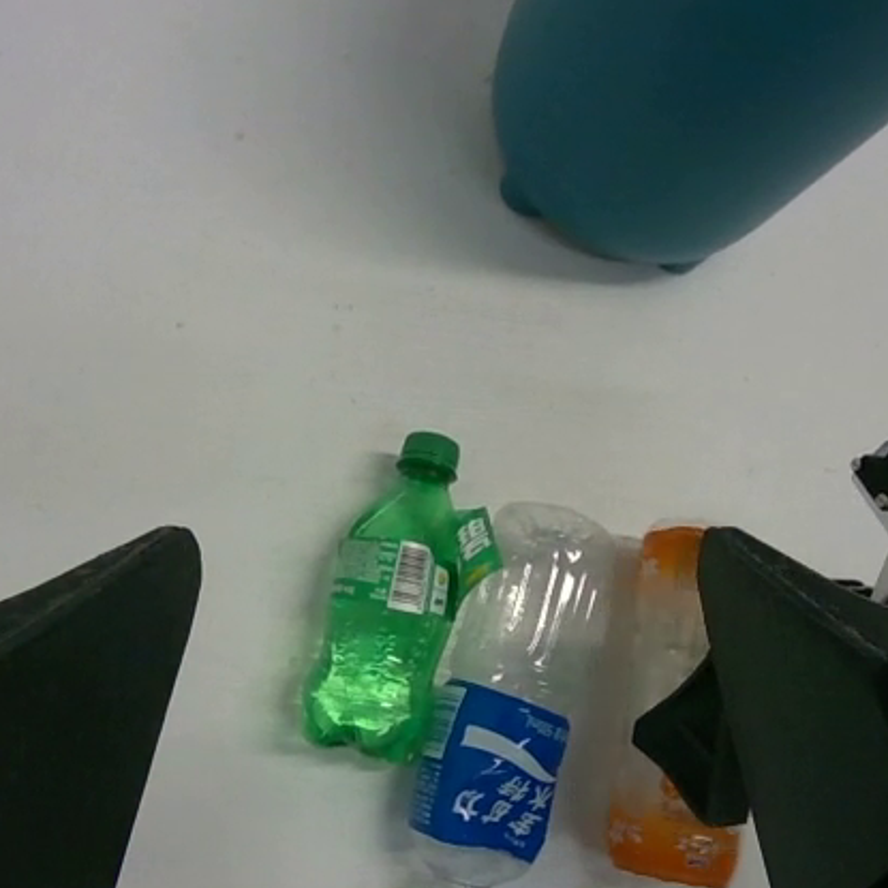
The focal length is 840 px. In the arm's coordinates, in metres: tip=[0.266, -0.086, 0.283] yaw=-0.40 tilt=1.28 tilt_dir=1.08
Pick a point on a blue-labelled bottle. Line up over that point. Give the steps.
Blue-labelled bottle: pixel (484, 752)
Spot straight below the gripper: (288, 695)
Error right in the picture ≈ 0.082 m
Error up in the picture ≈ -0.027 m
Picture right, in the arm's axes = (cos(yaw), sin(yaw)) = (cos(-0.40), sin(-0.40)) = (0.921, -0.389)
Picture up, in the arm's axes = (-sin(yaw), cos(yaw)) = (0.389, 0.921)
Move = error right * picture right + error up * picture up = 0.082 * (0.921, -0.389) + (-0.027) * (0.389, 0.921) = (0.065, -0.057) m
Target = tip + move = (0.266, -0.086) + (0.065, -0.057) = (0.331, -0.143) m
Distance to move = sqrt(0.065^2 + (-0.057)^2) = 0.086 m
Lined up before the move (within 0.02 m)? 0.086 >= 0.02, so no
